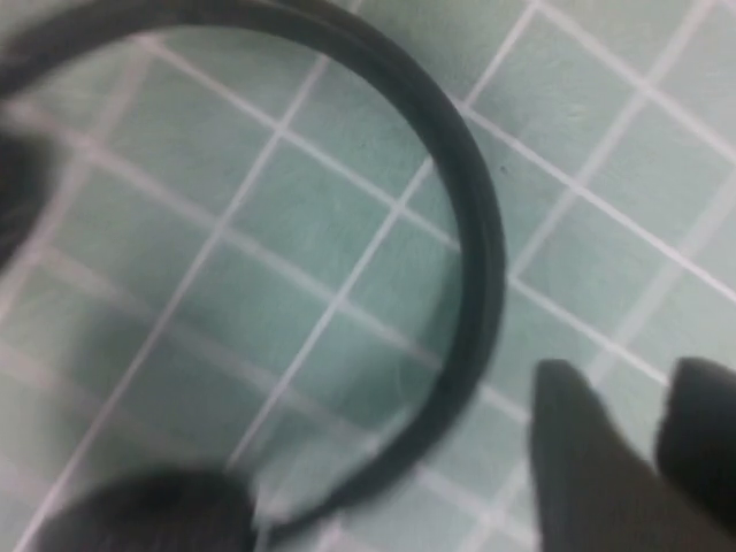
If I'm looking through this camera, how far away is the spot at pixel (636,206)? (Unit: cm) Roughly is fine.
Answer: 29 centimeters.
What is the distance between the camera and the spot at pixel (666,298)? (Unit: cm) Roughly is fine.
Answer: Roughly 30 centimeters.
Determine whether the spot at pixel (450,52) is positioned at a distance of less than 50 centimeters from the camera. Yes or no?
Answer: yes
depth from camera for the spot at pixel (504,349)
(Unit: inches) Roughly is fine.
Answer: It's roughly 12 inches from the lens.
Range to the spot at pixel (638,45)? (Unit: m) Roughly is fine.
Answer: Its depth is about 0.29 meters.
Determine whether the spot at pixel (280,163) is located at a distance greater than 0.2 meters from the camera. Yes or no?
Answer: yes
